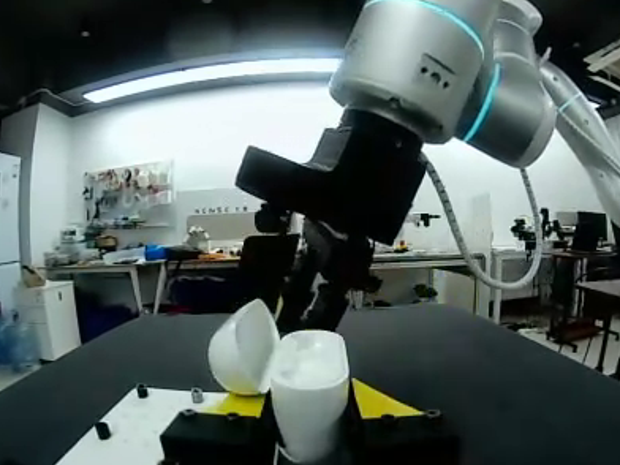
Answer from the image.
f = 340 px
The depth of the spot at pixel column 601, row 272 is 2533 mm.
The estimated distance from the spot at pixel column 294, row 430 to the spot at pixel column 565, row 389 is 313 mm.
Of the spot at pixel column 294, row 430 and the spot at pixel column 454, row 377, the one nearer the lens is the spot at pixel column 294, row 430.
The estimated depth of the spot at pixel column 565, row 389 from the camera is 237 mm.
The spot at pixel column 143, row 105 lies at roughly 3217 mm from the camera.
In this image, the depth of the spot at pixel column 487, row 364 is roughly 338 mm.
